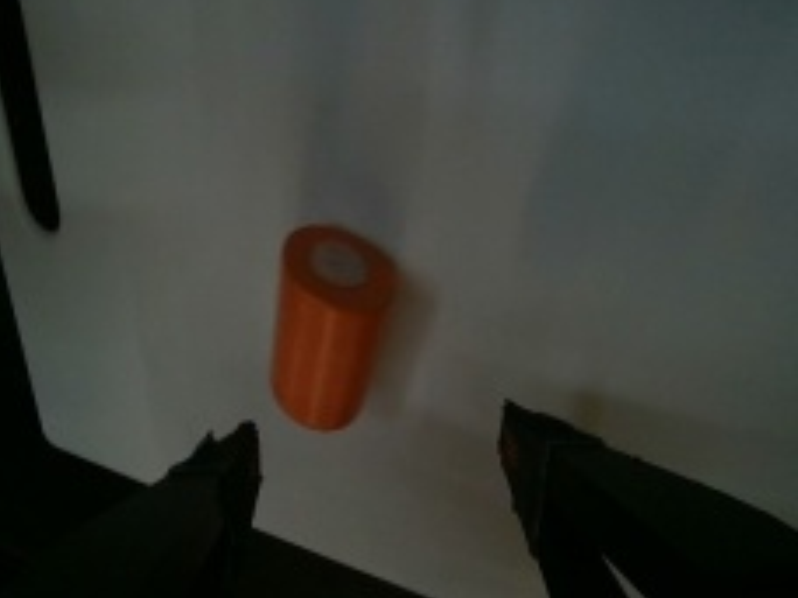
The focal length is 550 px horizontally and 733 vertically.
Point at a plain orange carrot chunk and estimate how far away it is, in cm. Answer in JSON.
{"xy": [327, 323], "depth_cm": 16.9}
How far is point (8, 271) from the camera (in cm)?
27.3
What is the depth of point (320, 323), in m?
0.170
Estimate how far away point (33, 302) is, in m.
0.274
